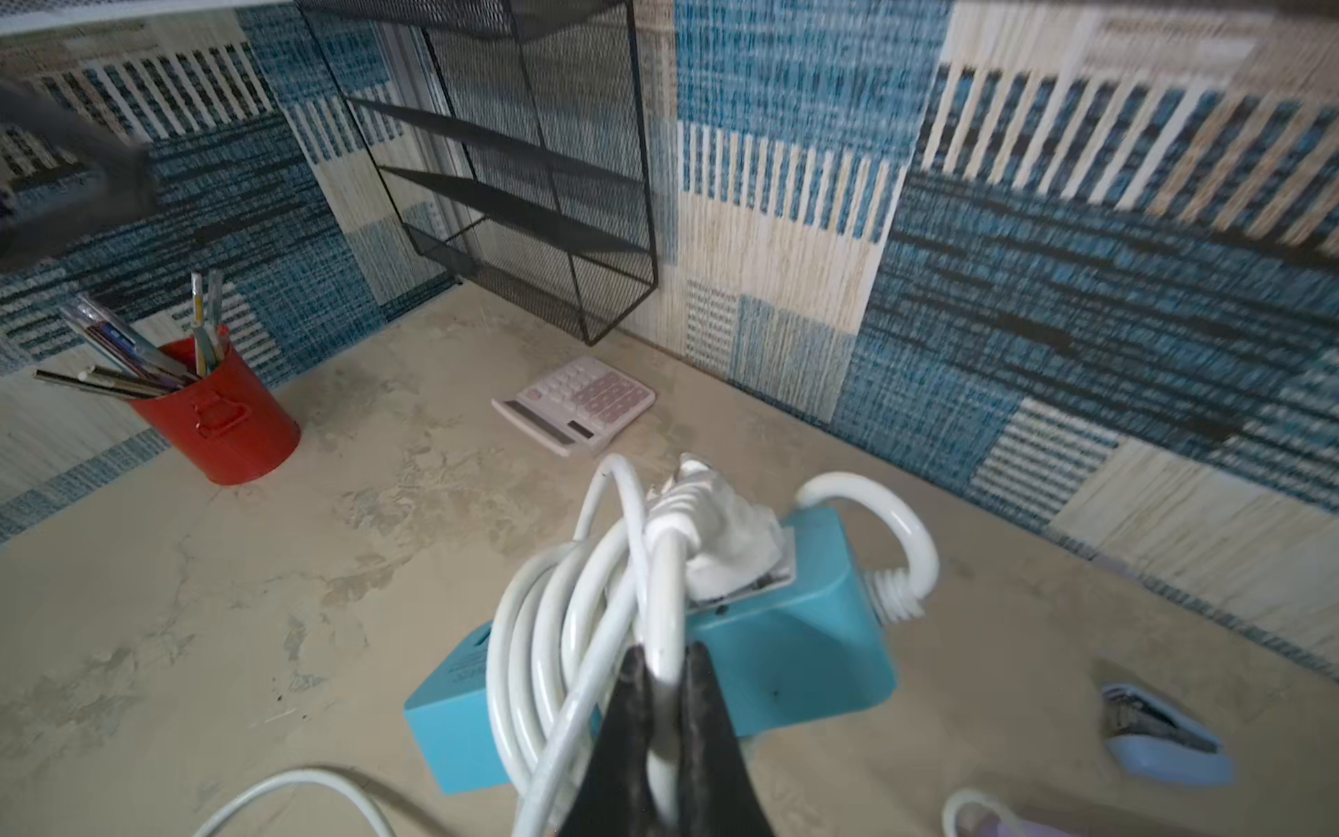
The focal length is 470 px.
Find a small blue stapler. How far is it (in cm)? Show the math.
Position in the image: (1160, 742)
Edge pixels: (1145, 776), (1179, 711)
Size in pixels = sqrt((1179 - 1145)**2 + (776 - 711)**2) = 73 px
Actual size ~ 4.9 cm
Distance = focal length * actual size / size in pixels = 470 * 4.9 / 73 = 31.5 cm
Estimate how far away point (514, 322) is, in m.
0.672
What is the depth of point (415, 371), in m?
0.606
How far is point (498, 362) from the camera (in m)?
0.615
